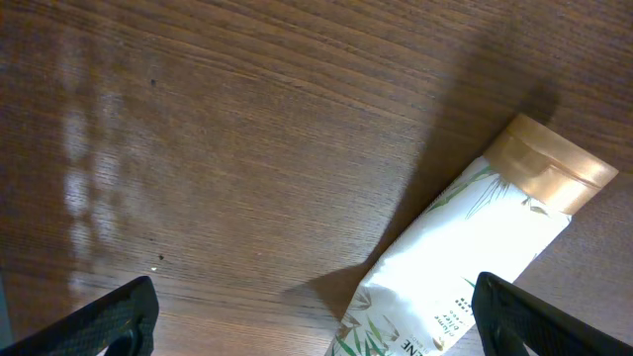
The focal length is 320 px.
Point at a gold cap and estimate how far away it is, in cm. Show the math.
Position in the image: (555, 171)
Endpoints: (531, 196), (565, 138)
Span in the image = sqrt((565 - 531)**2 + (196 - 138)**2) = 67 px
Physical span ~ 2.7 cm
Depth = focal length * physical span / span in the image = 320 * 2.7 / 67 = 12.9 cm
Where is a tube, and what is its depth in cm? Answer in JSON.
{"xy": [506, 207], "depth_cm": 14.6}
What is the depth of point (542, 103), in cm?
16.8
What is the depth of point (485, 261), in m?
0.161
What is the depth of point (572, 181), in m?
0.134
